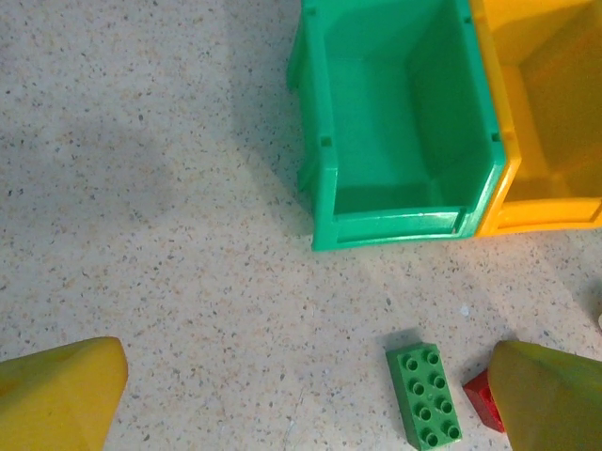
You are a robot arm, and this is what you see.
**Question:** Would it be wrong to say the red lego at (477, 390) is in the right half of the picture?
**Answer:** No

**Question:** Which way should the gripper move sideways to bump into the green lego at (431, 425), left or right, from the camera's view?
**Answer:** Right

